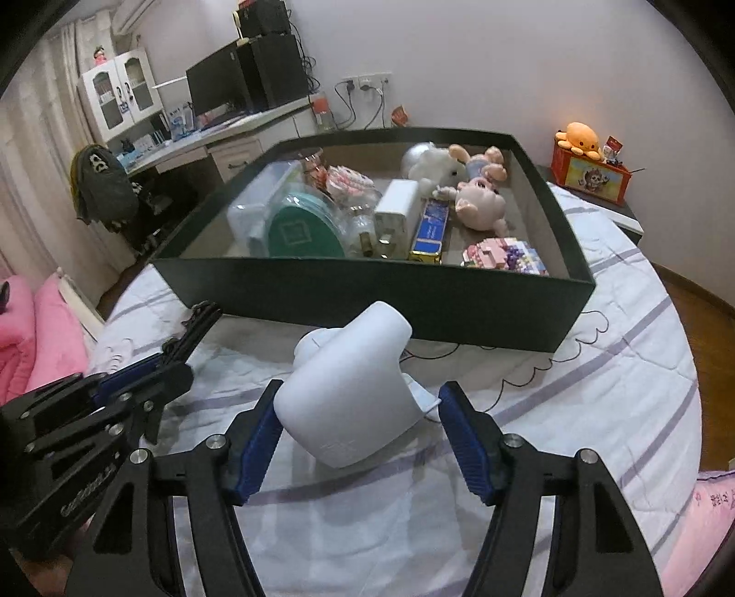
Estimate how far from the lens the white plug adapter at (349, 395) is.
[A] 44 mm
[B] 85 mm
[B]
What is the depth value of the spot at (254, 523)?
[A] 22 mm
[B] 101 mm
[C] 48 mm
[D] 216 mm
[B]
Camera distance of the spot at (142, 348)?
[A] 279 mm
[B] 185 mm
[C] 122 mm
[B]
Is the spot at (272, 474) farther from the camera than the spot at (349, 338), or is it the other way around?
[A] the spot at (349, 338)
[B] the spot at (272, 474)
[B]
